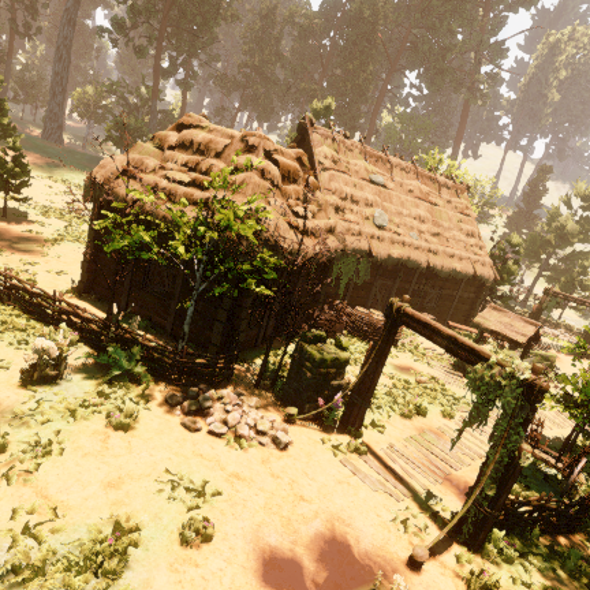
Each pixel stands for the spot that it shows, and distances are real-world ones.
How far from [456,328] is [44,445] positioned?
74.3 ft

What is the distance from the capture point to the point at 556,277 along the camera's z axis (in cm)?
4498

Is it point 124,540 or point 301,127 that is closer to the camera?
point 124,540

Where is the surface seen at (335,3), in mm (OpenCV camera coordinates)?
(5221, -37069, 57649)

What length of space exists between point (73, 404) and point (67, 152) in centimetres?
3914

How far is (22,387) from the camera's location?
9031 millimetres

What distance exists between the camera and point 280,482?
8.41 m

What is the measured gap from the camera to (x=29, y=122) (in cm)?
5472

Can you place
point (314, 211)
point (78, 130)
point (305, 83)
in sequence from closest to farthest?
point (314, 211) < point (305, 83) < point (78, 130)

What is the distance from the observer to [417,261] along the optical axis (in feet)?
69.4

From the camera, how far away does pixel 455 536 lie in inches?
332

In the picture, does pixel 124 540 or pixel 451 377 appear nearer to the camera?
pixel 124 540

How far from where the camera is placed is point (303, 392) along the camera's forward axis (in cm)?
1081

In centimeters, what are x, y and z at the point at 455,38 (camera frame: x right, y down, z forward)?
(2409, -3812, 6708)

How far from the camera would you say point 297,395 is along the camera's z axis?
11.0 m

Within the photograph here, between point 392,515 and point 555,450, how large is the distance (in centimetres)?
781

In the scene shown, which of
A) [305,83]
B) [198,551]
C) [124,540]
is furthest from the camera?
[305,83]

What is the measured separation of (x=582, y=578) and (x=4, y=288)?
51.0 feet

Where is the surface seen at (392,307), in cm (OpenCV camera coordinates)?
(230, 33, 1021)

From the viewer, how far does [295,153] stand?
15.4 meters

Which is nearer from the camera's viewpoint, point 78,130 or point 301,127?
point 301,127

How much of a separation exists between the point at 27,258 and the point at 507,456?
17.7 meters

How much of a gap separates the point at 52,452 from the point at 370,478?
627 centimetres
